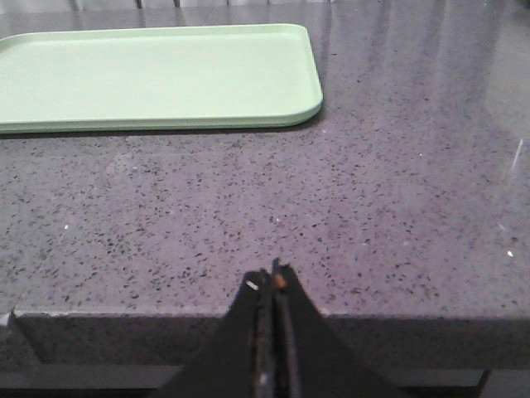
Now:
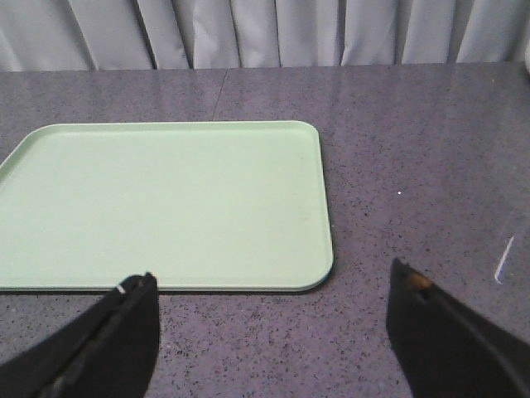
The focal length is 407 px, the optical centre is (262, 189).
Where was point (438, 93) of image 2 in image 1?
[430, 12]
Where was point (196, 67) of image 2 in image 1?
[182, 6]
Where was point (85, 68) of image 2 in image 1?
[69, 9]
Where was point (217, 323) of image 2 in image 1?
[192, 152]
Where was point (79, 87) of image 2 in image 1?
[61, 20]
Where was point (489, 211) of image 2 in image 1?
[490, 74]
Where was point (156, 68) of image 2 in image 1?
[141, 7]
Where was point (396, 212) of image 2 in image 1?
[391, 79]
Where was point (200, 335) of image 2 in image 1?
[172, 160]
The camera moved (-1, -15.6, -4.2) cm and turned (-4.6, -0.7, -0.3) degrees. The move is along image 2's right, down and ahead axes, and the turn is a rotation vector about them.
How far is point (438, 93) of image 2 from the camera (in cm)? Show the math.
Same point in image 1: (430, 12)
Lens distortion: small
With the camera's turn undone = (430, 12) rotated by (4.6, 0.7, 0.3) degrees = (444, -28)
Shift in y = -28 - 93 = -121 px
Pixels from centre = -28 - 189 = -217 px
Depth = (focal length * move down - pixels from centre * move ahead) / shift = (407 * (-15.6) - (-217) * (-4.2)) / (-121) = (-6349.2 - 911.4) / (-121) = -7260.6 / (-121) = 60.0 cm
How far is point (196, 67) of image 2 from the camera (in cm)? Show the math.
Same point in image 1: (182, 6)
Lens distortion: small
With the camera's turn undone = (182, 6) rotated by (4.6, 0.7, 0.3) degrees = (185, -35)
Shift in y = -35 - 67 = -102 px
Pixels from centre = -35 - 189 = -224 px
Depth = (focal length * move down - pixels from centre * move ahead) / shift = (407 * (-15.6) - (-224) * (-4.2)) / (-102) = (-6349.2 - 940.8) / (-102) = -7290 / (-102) = 71.5 cm
